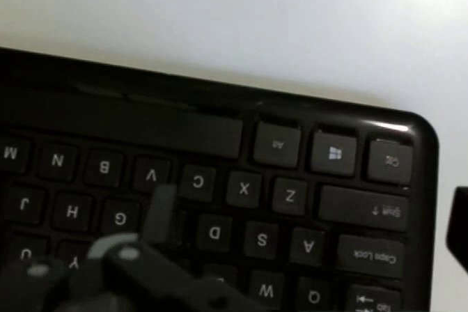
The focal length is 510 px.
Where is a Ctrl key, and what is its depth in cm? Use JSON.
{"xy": [390, 161], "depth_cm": 21.0}
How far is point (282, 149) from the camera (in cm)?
20.8
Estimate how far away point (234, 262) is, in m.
0.203
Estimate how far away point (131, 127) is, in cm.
20.8
